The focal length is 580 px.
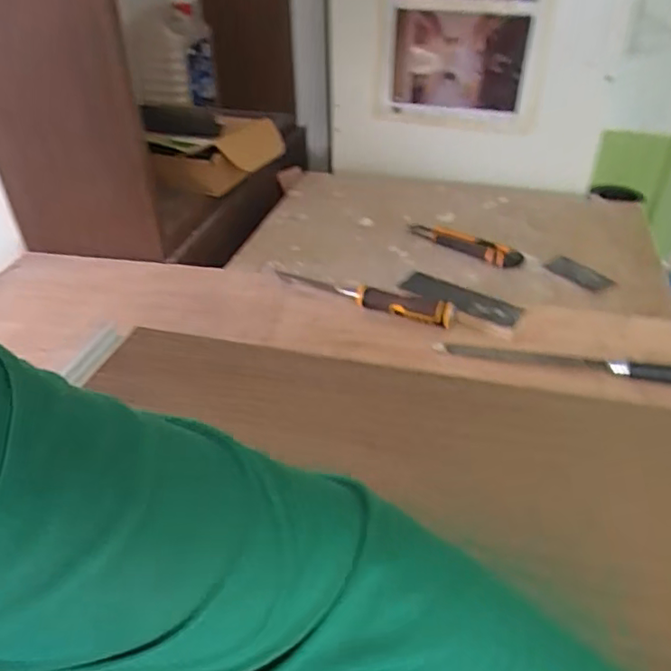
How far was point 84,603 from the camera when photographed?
0.180m

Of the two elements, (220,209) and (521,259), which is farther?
(220,209)

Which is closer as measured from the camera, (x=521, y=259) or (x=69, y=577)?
(x=69, y=577)

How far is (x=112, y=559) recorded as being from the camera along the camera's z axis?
0.184 metres

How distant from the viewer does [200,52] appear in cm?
126.7

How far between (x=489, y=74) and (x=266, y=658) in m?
1.097

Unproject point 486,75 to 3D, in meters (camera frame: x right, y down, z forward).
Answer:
(0.280, -0.481, 1.078)

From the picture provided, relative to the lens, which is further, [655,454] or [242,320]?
[242,320]

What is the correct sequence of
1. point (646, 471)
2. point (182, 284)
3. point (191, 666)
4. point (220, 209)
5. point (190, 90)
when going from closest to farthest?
point (191, 666) → point (646, 471) → point (182, 284) → point (220, 209) → point (190, 90)

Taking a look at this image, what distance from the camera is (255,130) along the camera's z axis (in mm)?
1094

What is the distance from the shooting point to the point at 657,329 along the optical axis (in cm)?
73.2

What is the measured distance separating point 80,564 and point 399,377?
1.554ft

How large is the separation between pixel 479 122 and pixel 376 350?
0.646 m

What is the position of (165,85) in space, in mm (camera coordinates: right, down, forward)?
(-358, -528, 1246)

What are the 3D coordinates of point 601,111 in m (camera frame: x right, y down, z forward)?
(0.517, -0.435, 1.123)

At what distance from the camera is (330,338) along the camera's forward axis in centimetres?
74.9

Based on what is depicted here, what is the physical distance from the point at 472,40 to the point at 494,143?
0.659 ft

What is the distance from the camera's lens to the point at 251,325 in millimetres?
769

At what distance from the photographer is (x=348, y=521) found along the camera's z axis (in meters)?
0.248

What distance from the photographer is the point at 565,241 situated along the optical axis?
0.969m

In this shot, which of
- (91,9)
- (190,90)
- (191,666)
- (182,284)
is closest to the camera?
(191,666)

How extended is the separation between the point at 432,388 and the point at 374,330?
16.6cm

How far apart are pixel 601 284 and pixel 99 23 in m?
0.756
